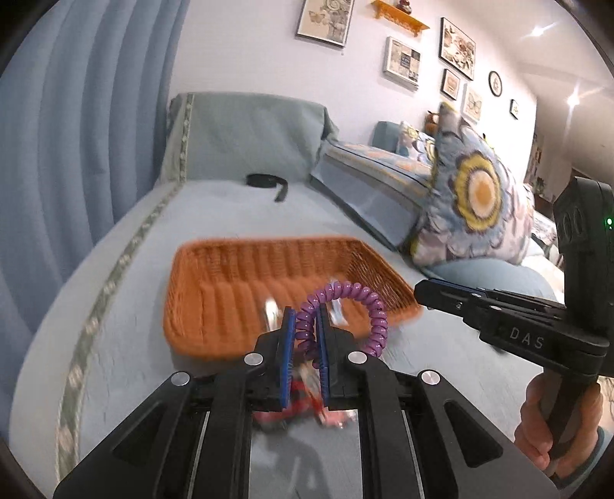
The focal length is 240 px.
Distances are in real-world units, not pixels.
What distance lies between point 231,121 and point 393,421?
3.935ft

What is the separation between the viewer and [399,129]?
1.186m

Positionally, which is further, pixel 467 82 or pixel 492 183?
pixel 467 82

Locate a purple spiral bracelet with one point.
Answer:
(371, 305)

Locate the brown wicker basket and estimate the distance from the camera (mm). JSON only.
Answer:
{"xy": [214, 292], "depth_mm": 308}

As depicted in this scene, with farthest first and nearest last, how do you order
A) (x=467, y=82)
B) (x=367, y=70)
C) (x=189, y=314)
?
(x=467, y=82)
(x=367, y=70)
(x=189, y=314)

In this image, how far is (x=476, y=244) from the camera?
453 mm

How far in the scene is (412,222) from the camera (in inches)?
21.90

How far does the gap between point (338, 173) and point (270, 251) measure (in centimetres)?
70.4

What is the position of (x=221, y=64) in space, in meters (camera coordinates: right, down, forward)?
(-0.459, -0.998, 0.922)

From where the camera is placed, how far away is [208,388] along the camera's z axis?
6.4 centimetres

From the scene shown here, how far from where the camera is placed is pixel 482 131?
5.155 feet

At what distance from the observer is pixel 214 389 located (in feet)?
0.208

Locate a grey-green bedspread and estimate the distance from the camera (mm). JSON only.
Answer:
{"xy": [114, 346], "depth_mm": 198}

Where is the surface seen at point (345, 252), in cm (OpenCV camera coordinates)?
(6.5, 0.5, 39.7)

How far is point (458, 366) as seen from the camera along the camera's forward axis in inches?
10.11

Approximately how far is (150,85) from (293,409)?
120.3 cm

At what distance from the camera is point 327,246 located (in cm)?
38.8

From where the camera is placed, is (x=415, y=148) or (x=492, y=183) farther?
(x=415, y=148)

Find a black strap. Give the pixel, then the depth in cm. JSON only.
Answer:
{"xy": [268, 183], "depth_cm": 100.3}

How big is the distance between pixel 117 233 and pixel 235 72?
1057 mm

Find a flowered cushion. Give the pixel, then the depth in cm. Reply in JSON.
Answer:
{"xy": [477, 208], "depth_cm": 42.1}
